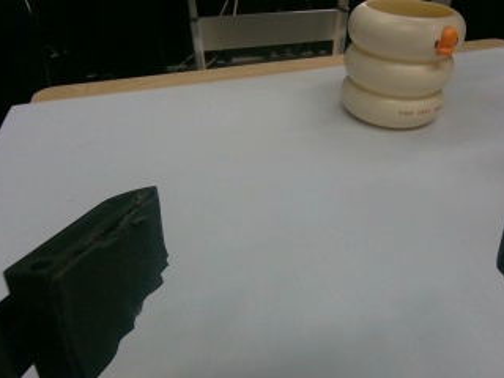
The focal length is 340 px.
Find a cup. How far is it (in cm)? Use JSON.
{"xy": [402, 65], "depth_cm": 29.1}
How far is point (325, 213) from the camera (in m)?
0.24
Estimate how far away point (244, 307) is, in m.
0.18
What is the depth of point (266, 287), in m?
0.19
